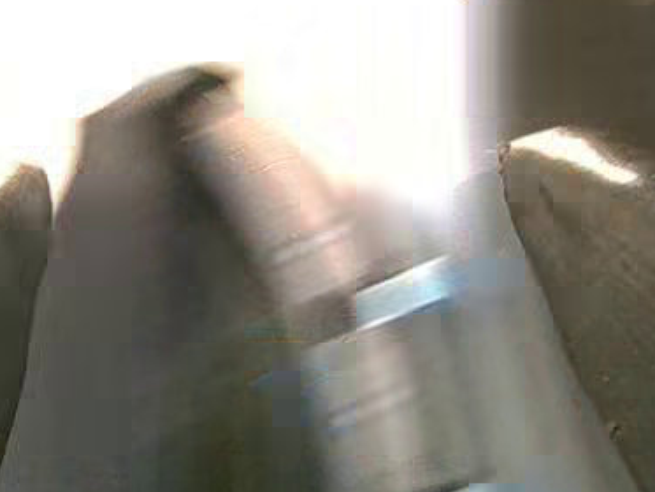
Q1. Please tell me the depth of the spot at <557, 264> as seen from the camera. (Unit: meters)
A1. 0.091

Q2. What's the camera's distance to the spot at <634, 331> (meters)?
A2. 0.078

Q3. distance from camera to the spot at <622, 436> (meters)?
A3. 0.082

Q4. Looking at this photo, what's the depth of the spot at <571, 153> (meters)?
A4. 0.086

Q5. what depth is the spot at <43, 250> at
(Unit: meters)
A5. 0.087

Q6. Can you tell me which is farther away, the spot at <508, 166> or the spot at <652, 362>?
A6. spot at <508, 166>

